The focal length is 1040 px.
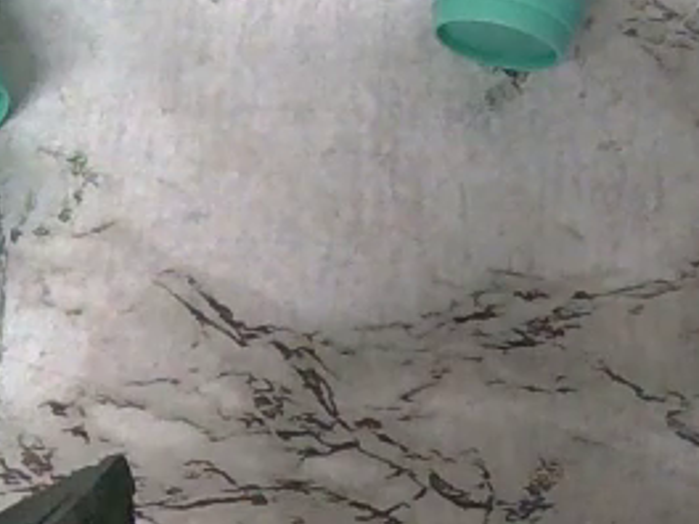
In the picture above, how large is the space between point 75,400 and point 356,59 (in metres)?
0.08

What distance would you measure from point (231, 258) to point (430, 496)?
56mm

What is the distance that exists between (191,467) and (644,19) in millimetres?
118

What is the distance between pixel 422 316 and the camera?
184 millimetres

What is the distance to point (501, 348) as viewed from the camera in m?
0.18

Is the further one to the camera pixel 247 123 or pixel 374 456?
pixel 247 123

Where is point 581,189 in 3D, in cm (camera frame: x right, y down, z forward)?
(4.2, -1.3, 18.9)

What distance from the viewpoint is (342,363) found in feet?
0.60

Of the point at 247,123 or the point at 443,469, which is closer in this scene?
the point at 443,469

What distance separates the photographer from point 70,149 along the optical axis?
7.96 inches

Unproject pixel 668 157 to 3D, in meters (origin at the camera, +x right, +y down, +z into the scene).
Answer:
(0.059, -0.019, 0.189)

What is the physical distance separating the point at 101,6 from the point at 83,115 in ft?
0.07

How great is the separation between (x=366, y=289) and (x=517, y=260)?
0.03 m

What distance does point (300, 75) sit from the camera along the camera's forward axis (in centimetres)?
20.2

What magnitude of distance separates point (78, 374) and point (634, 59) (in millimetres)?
117

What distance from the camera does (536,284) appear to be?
184 millimetres

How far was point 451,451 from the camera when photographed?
0.579 ft

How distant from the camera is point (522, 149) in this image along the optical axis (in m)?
0.19

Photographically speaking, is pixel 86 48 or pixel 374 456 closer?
pixel 374 456

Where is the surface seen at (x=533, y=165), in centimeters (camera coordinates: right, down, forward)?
(3.4, -1.8, 19.1)

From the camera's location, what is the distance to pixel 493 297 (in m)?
0.18
